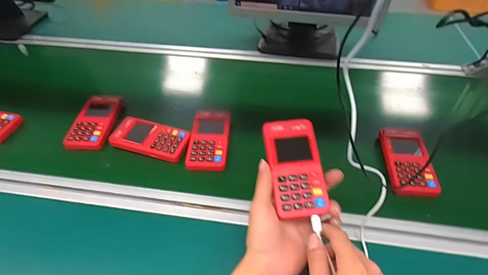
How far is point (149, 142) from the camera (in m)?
0.56
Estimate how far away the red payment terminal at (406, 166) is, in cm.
52.1
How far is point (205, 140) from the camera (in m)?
0.55
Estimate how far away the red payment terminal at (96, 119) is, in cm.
60.4
